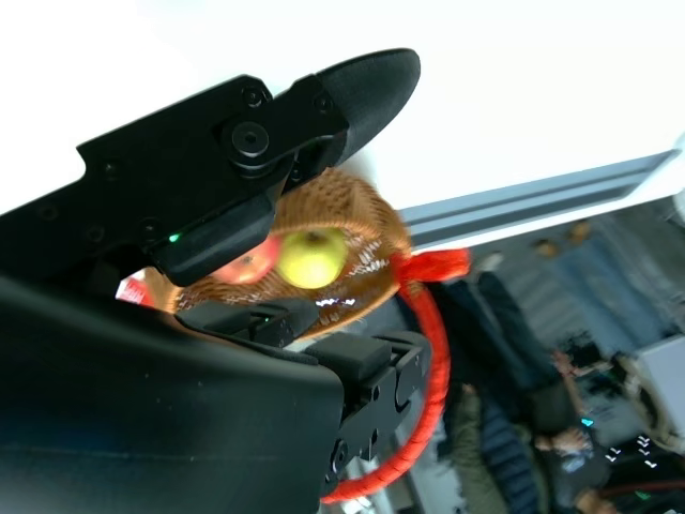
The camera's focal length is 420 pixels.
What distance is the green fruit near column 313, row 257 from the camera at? Depth: 338 mm.
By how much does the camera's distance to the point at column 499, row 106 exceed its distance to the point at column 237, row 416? Looks like 286 mm.
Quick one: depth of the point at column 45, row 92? About 208 mm.
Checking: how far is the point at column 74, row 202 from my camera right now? I'd say 67 mm.
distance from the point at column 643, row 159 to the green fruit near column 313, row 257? Roughly 481 mm in a straight line.
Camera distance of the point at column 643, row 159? It's about 544 mm away.
